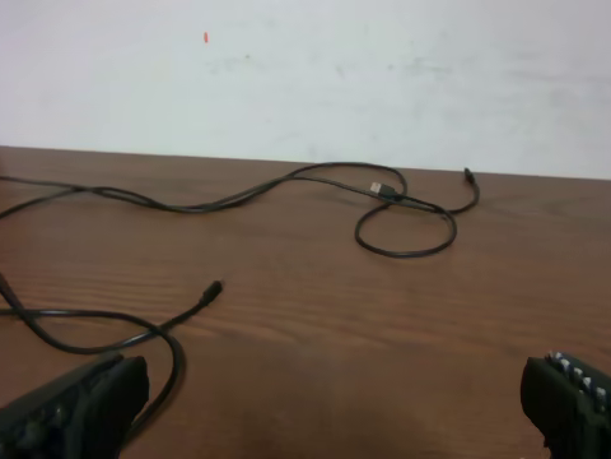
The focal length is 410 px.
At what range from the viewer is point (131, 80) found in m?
0.592

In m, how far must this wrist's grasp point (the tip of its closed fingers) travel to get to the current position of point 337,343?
0.231

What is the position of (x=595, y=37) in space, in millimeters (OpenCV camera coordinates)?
(364, -241, 488)

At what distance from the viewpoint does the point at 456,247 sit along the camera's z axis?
1.403 ft

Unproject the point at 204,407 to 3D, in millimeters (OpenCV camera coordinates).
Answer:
(-65, 116, 274)

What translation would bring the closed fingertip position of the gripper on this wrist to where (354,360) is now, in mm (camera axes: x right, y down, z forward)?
(30, 63, 210)

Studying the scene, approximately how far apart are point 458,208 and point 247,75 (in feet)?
1.086

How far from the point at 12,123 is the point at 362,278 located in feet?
1.938

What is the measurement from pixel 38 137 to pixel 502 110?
0.680 m

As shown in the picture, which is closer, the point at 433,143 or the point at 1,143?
the point at 433,143

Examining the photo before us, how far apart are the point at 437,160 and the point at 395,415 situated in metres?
0.419

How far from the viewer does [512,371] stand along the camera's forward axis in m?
0.292

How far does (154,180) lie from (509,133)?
491 millimetres

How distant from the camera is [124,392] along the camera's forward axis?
0.279 feet

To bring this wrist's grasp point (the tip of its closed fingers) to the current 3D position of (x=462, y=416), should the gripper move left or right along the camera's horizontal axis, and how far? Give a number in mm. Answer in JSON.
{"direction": "right", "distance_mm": 97}

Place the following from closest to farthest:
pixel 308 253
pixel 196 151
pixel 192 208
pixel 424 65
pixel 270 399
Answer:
pixel 270 399
pixel 308 253
pixel 192 208
pixel 424 65
pixel 196 151

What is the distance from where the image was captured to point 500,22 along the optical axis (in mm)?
494

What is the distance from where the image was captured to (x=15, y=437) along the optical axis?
62 millimetres

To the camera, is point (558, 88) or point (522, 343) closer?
point (522, 343)

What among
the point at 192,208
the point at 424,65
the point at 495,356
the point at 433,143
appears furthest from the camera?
the point at 433,143

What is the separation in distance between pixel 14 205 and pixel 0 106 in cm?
23.0

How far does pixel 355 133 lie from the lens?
589mm

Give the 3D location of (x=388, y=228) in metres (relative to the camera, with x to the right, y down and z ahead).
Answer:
(0.094, -0.001, 0.460)

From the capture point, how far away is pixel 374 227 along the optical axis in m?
0.463

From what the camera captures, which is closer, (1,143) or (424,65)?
(424,65)

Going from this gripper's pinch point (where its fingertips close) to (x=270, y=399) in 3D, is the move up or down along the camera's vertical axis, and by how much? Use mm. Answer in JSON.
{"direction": "down", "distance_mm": 80}

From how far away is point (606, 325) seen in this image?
0.329 metres
